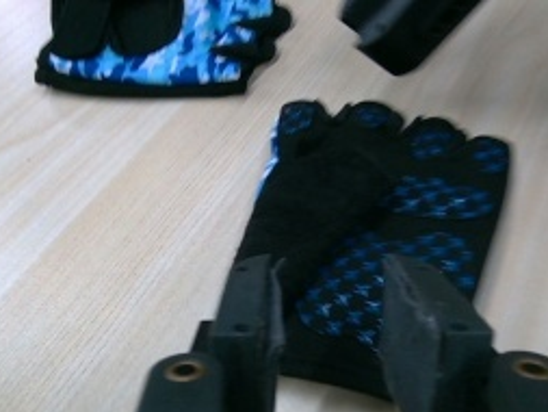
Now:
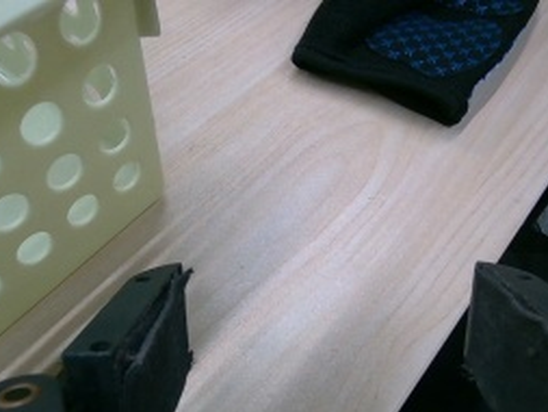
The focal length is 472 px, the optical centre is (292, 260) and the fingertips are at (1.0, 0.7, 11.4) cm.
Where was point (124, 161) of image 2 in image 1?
out of view
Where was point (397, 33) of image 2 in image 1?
[336, 286]
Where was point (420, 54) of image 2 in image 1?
[369, 319]
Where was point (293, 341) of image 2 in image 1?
out of view
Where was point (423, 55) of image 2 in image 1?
[373, 320]
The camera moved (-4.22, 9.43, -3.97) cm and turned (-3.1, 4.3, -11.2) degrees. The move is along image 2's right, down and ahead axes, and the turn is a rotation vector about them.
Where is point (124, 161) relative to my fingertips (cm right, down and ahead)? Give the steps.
Same point in image 1: out of view, so can't triangulate
Estimated depth ≈ 12.4 cm
Right of the camera = (x - centre x) · depth / focal length = (124 - 292) · 12.4 / 472 = -4.4 cm
Down from the camera = (y - centre y) · depth / focal length = (161 - 260) · 12.4 / 472 = -2.6 cm
From the fingertips = (right, down, depth) - fingertips = (-4.4, -2.6, 12.4) - (1.0, 0.7, 11.4) = (-5.4, -3.3, 1.0) cm
Would the fingertips close on that exact spot? no
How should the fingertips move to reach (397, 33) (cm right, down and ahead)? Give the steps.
Same point in image 1: (336, 286)
Lens distortion: small
Corrected for the turn = (336, 286) rotated by (3.1, -4.3, 11.2) degrees = (297, 265)
Parallax in y = 265 - 33 = 232 px
Pixels from centre = 265 - 260 = 5 px
Depth = (focal length · move down - pixels from centre · move ahead) / parallax = (472 · 9.43 - 5 · (-3.97)) / 232 = (4450.96 - (-19.85)) / 232 = 4470.81 / 232 = 19.3 cm
Right of the camera = (x - centre x) · depth / focal length = (397 - 292) · 19.3 / 472 = 4.3 cm
Down from the camera = (y - centre y) · depth / focal length = (33 - 260) · 19.3 / 472 = -9.3 cm
From the fingertips = (right, down, depth) - fingertips = (4.3, -9.3, 19.3) - (1.0, 0.7, 11.4) = (3.3, -10.0, 7.9) cm
Would the fingertips close on that exact spot? no
